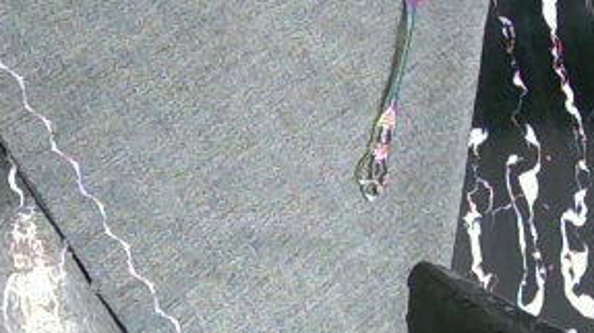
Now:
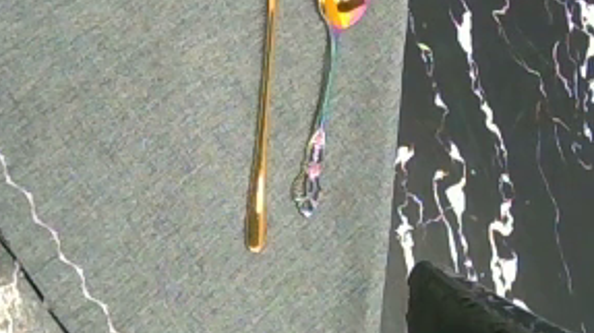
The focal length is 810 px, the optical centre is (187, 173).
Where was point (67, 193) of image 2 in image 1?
[116, 164]
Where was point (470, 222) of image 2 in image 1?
[542, 211]
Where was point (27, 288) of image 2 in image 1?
[75, 269]
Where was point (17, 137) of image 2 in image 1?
[65, 102]
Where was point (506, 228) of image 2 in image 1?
[579, 218]
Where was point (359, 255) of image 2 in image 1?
[423, 244]
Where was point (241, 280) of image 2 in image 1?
[298, 265]
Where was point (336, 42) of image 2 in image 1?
[412, 13]
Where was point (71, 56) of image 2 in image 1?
[130, 22]
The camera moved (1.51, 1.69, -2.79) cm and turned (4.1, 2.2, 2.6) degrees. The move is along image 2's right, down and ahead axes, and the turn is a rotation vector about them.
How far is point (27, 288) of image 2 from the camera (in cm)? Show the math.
Same point in image 1: (75, 269)
Lens distortion: small
Corrected for the turn = (75, 269) rotated by (-4.1, -2.2, -2.6) degrees = (48, 335)
Shift in y = 335 - 288 = 47 px
Pixels from centre = 335 - 173 = 162 px
Depth = (focal length · move down - pixels from centre · move ahead) / shift = (810 · 1.69 - 162 · (-2.79)) / 47 = (1368.9 - (-451.98)) / 47 = 1820.88 / 47 = 38.7 cm
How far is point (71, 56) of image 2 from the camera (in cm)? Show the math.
Same point in image 1: (130, 22)
Lens distortion: small
Corrected for the turn = (130, 22) rotated by (-4.1, -2.2, -2.6) degrees = (94, 84)
Shift in y = 84 - 56 = 28 px
Pixels from centre = 84 - 173 = -89 px
Depth = (focal length · move down - pixels from centre · move ahead) / shift = (810 · 1.69 - (-89) · (-2.79)) / 28 = (1368.9 - 248.31) / 28 = 1120.59 / 28 = 40.0 cm
